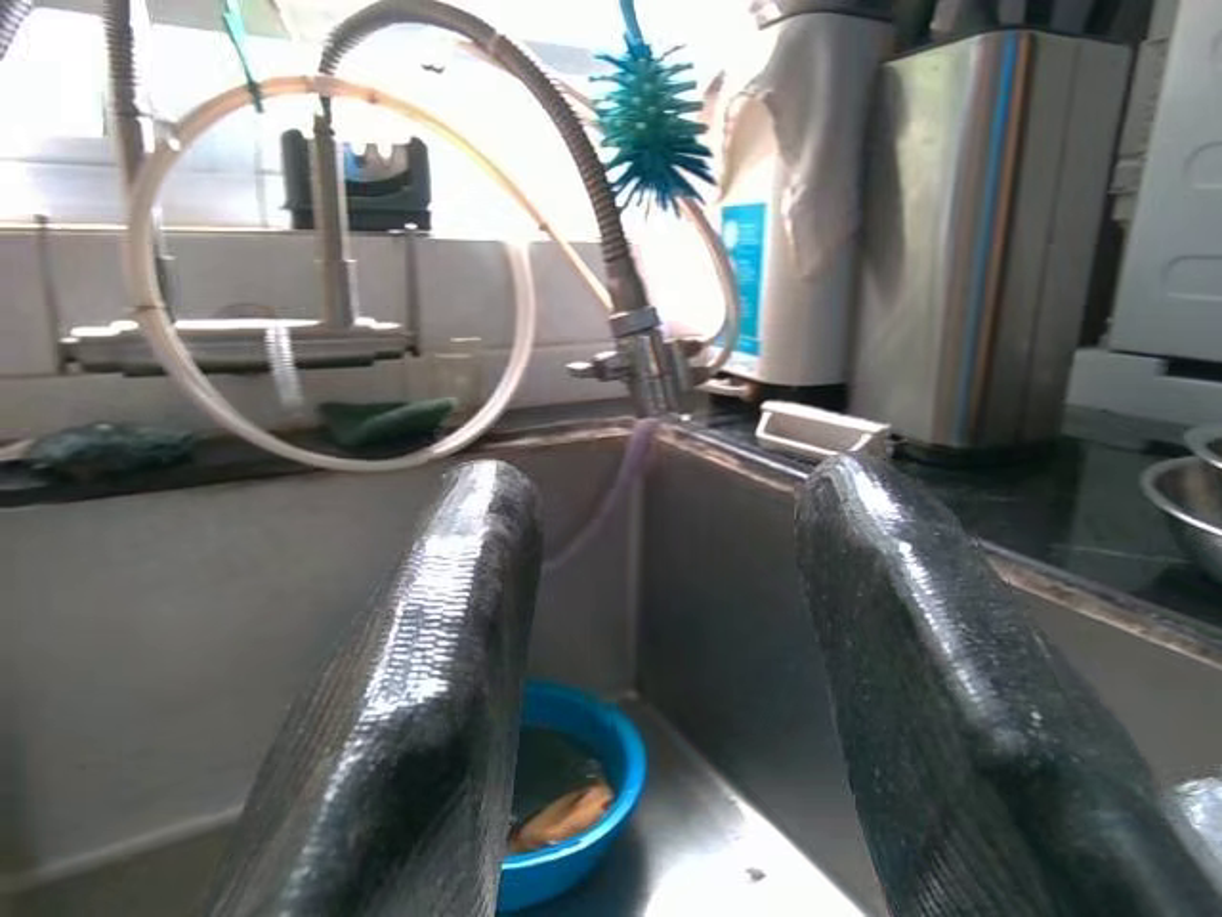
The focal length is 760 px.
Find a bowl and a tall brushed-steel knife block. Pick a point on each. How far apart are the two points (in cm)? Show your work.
Bowl: pixel (537, 877), depth ≈ 39.1 cm
Tall brushed-steel knife block: pixel (995, 125), depth ≈ 40.0 cm
Difference across the image ≈ 46.4 cm
Depth difference = 40.0 - 39.1 = 0.9 cm
Distance = √(difference across the image² + depth difference²) = √(46.4² + 0.9²) = 46.4 cm
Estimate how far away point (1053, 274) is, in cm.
42.3
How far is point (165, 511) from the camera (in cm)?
41.5
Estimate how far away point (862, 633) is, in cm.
7.7
